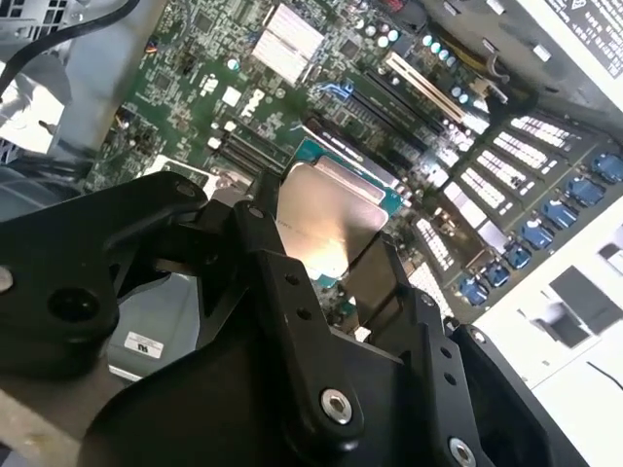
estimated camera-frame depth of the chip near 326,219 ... 0.14 m
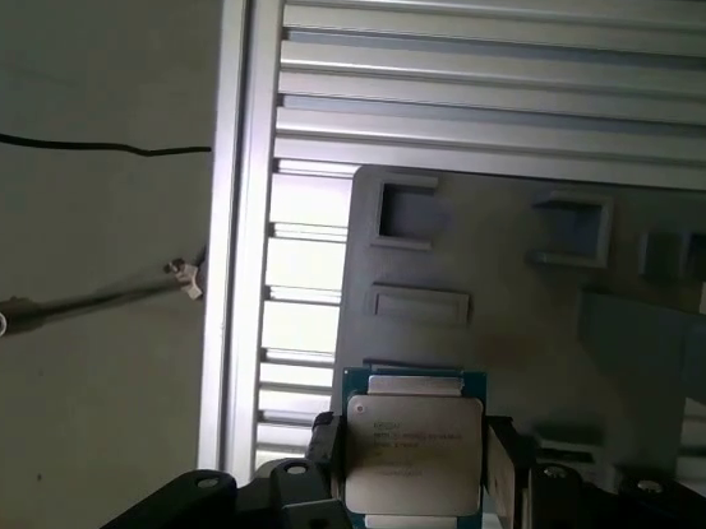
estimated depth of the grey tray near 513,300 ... 0.30 m
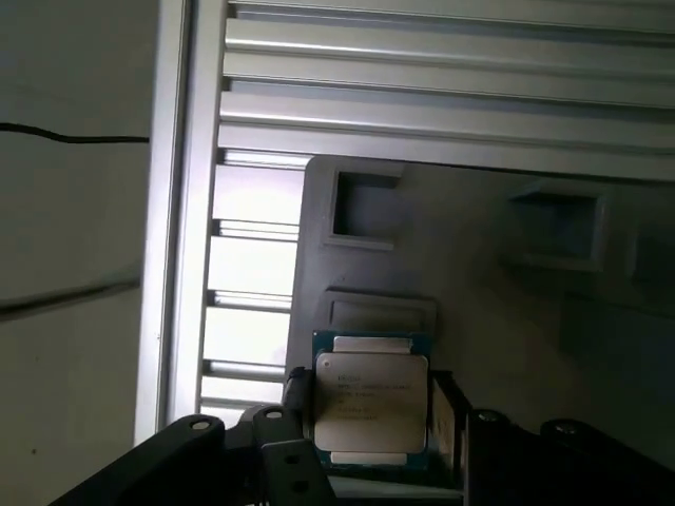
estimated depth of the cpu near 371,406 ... 0.16 m
